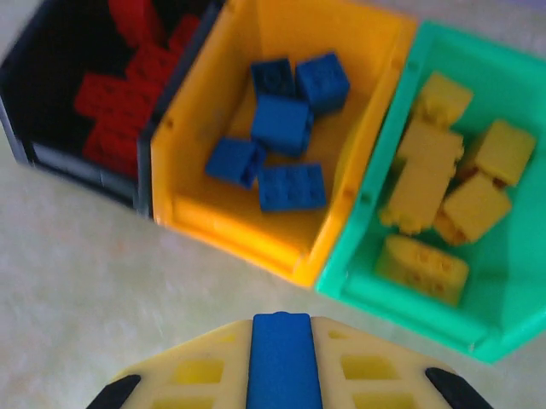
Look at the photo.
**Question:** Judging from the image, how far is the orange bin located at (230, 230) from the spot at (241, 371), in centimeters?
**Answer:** roughly 15.8 centimeters

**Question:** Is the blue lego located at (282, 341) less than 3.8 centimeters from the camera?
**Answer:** no

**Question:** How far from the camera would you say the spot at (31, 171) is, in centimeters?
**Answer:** It's 28.1 centimeters away.

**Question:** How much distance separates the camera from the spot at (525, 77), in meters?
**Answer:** I'd say 0.204 meters.

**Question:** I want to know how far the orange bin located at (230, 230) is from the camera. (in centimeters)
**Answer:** Looks like 21.9 centimeters.

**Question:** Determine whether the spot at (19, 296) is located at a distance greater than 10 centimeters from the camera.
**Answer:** yes

